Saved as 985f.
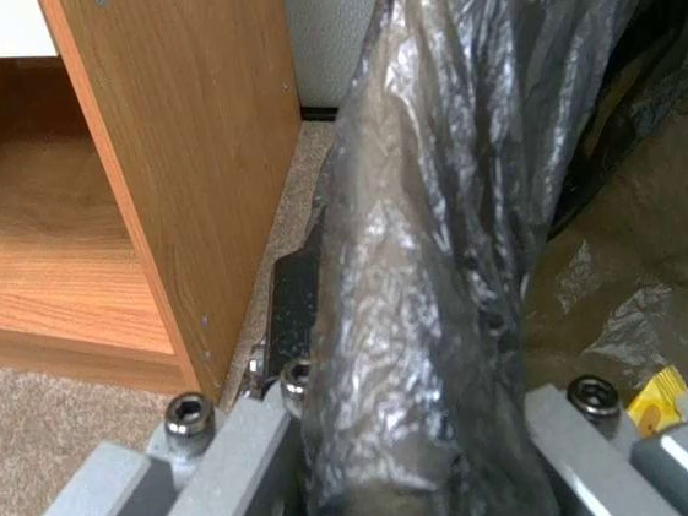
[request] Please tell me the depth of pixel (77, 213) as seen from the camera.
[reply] 536 millimeters
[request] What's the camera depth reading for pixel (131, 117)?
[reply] 347 millimeters
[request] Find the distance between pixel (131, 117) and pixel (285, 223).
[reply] 256 millimeters
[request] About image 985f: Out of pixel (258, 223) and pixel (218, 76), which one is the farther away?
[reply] pixel (258, 223)
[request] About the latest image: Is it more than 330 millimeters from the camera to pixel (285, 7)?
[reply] yes
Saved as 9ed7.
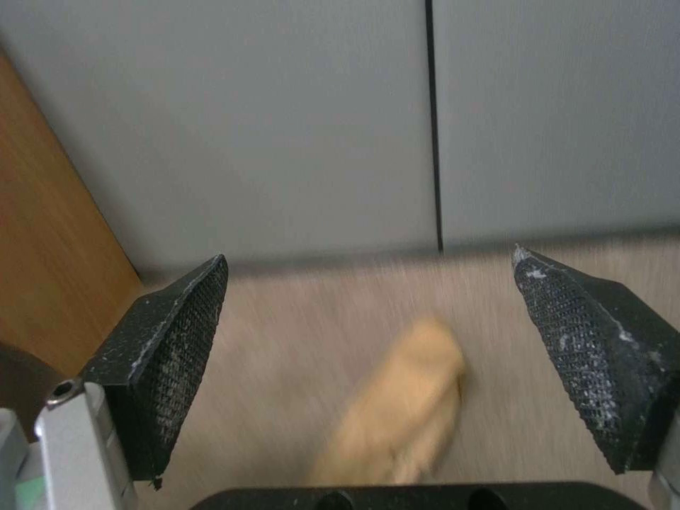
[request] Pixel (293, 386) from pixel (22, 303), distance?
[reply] 366 millimeters
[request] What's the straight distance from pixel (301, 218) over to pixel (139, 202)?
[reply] 245 millimeters
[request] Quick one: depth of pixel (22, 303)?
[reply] 446 millimeters
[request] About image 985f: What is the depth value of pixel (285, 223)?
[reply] 591 millimeters
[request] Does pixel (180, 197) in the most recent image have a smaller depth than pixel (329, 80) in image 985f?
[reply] yes
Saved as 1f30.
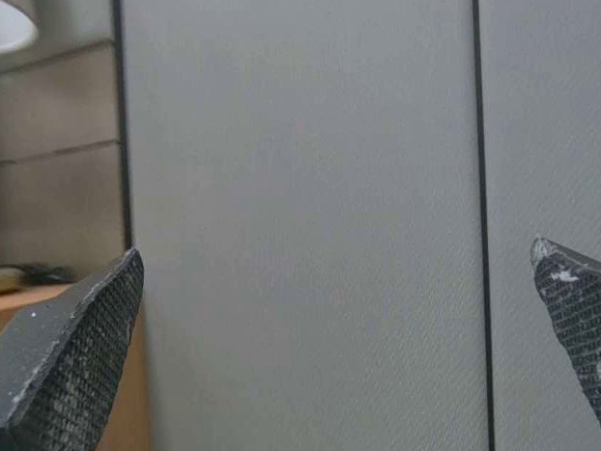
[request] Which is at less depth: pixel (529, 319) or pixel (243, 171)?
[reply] pixel (529, 319)
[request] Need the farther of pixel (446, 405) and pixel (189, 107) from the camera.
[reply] pixel (189, 107)
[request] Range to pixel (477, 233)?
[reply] 468 millimeters
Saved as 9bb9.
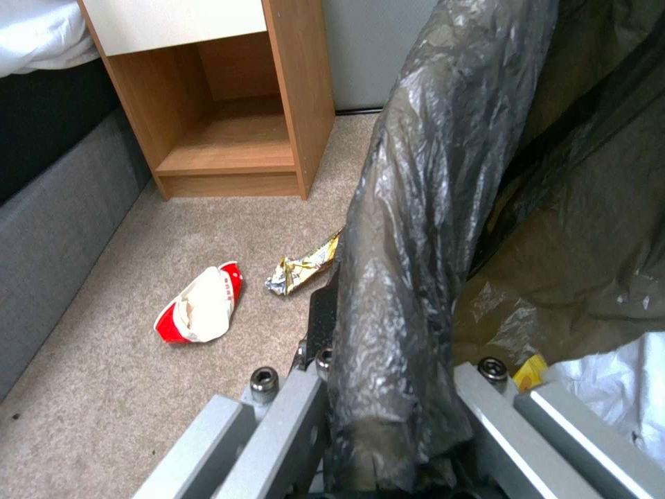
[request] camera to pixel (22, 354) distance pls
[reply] 523 millimeters
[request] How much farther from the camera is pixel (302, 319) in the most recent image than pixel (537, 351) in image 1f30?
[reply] 85 millimeters
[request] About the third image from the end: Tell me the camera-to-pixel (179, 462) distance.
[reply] 404 millimeters
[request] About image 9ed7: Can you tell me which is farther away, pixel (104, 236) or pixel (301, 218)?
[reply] pixel (104, 236)
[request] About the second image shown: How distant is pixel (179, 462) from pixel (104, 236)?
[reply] 324 millimeters
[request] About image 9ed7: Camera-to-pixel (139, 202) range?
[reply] 502 millimeters
